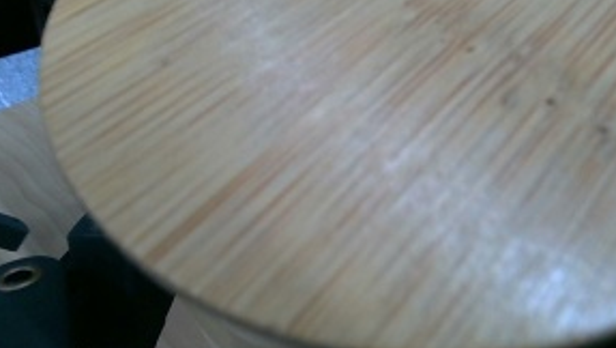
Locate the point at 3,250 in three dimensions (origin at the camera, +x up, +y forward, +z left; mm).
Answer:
(-59, 363, 236)

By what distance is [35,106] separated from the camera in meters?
0.470

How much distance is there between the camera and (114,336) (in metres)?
0.085

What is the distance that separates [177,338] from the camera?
1.103 ft

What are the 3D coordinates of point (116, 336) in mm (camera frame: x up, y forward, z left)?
(-29, 85, 34)

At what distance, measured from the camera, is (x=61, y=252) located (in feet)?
1.204

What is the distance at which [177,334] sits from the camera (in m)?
0.339

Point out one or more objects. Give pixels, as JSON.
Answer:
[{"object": "bamboo-lidded jar", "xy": [411, 106]}]

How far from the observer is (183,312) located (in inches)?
13.77

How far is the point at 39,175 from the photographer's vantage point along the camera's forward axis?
413mm

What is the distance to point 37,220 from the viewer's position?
0.384m
